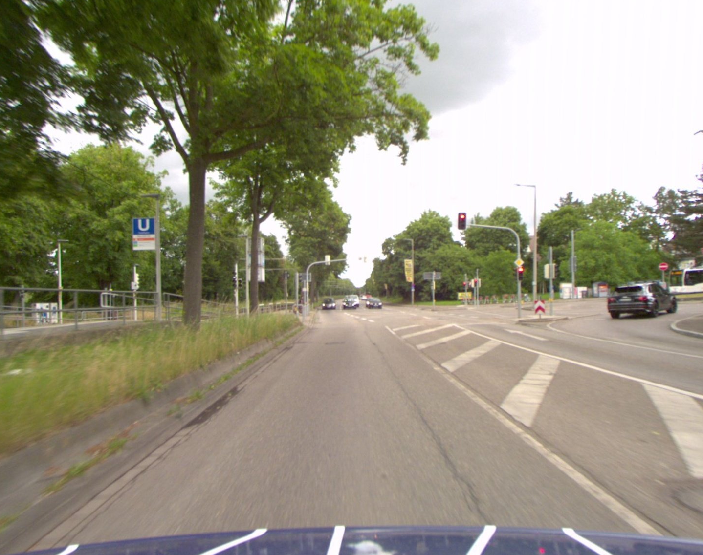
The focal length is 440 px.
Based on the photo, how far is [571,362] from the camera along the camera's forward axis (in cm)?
990

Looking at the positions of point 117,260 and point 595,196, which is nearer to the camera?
point 117,260

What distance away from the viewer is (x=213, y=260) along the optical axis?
5263cm

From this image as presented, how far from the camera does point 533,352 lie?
11919 millimetres

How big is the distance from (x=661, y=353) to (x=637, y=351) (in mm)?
597

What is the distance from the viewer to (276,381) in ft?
30.2

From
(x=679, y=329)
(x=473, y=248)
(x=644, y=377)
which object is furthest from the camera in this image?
(x=473, y=248)

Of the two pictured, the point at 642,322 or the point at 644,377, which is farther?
the point at 642,322

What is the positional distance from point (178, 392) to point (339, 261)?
53.4m

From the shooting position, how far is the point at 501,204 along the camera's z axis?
80266 mm

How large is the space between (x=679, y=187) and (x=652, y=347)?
6829 centimetres

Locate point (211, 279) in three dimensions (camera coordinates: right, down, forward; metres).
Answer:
(-17.33, 0.28, 54.51)

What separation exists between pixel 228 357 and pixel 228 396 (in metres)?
2.20

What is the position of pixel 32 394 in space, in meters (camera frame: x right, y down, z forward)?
(-3.26, 1.19, 4.39)

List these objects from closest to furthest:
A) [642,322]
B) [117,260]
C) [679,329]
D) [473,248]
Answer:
[679,329] < [642,322] < [117,260] < [473,248]

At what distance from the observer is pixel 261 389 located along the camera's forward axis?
8426 millimetres

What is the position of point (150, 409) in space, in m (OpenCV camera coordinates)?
(-2.56, 1.68, 5.51)

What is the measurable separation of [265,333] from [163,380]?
305 inches

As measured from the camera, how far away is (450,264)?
7200cm

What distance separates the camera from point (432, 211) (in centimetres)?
8035

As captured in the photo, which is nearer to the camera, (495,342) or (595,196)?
(495,342)

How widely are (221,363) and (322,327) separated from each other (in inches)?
656

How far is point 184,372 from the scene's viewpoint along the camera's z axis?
716cm
